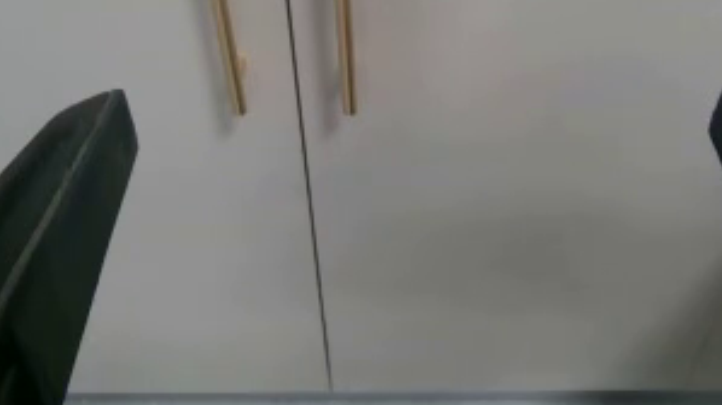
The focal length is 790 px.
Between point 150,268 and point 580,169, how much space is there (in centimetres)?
42.2

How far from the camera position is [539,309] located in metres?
0.846

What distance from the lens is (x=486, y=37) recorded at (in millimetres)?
574

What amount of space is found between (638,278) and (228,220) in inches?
16.39

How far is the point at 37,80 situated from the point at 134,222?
172 millimetres

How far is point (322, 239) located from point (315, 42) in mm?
233

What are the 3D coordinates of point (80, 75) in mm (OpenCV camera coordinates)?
(-215, -98, 597)

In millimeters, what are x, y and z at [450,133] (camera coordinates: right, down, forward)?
(74, -58, 649)

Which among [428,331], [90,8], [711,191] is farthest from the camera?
[428,331]

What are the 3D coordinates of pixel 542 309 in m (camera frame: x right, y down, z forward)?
(0.193, 0.114, 0.846)

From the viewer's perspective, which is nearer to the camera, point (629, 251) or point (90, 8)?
point (90, 8)

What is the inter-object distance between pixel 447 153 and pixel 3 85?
359 mm

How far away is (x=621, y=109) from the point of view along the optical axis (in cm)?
62.8

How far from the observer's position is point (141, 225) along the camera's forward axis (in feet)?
2.392

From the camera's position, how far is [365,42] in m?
0.578

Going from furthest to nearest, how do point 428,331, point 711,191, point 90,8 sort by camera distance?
point 428,331 > point 711,191 > point 90,8

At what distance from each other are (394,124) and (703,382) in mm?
594

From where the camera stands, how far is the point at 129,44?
576mm

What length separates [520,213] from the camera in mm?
726

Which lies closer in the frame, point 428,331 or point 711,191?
point 711,191

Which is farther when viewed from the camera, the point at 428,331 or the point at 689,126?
the point at 428,331

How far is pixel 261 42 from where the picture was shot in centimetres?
57.7

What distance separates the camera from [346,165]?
676 millimetres
